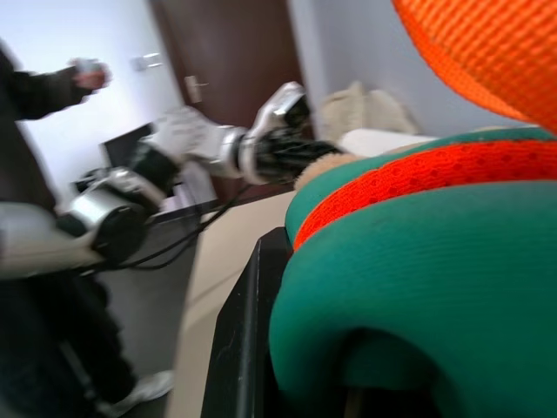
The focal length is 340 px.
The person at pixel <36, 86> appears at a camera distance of 90 cm.
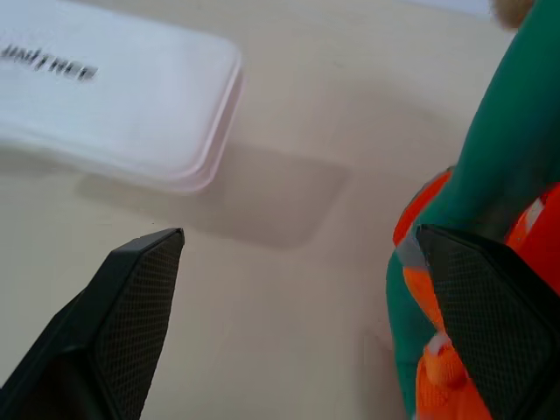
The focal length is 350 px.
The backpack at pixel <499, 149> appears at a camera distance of 9 cm.
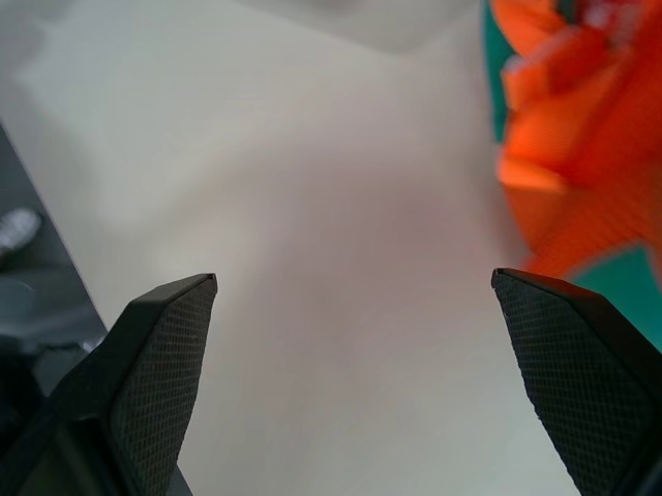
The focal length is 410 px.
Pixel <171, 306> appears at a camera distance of 7 cm.
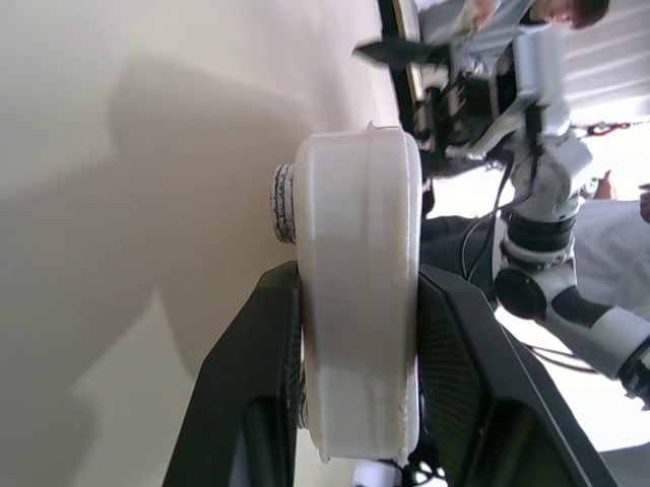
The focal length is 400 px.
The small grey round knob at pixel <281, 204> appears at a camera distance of 10 cm.
